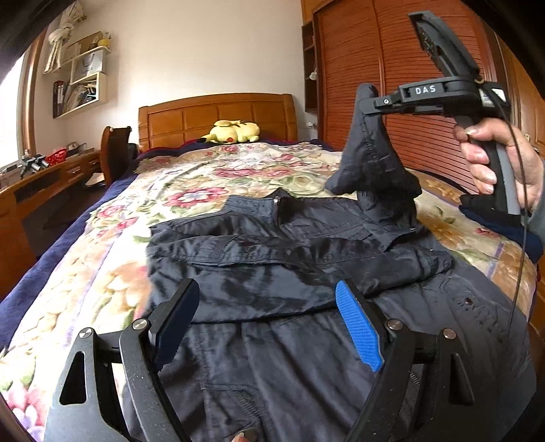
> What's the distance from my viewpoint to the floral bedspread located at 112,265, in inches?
Around 12.7 inches
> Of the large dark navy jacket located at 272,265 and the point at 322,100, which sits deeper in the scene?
The point at 322,100
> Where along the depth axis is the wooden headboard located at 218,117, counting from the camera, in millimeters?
Around 1610 millimeters
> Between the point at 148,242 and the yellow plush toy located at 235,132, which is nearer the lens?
The point at 148,242
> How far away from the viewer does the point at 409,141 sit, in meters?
Around 0.886 meters
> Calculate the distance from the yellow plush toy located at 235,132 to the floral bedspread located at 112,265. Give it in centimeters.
Around 146.7 centimeters
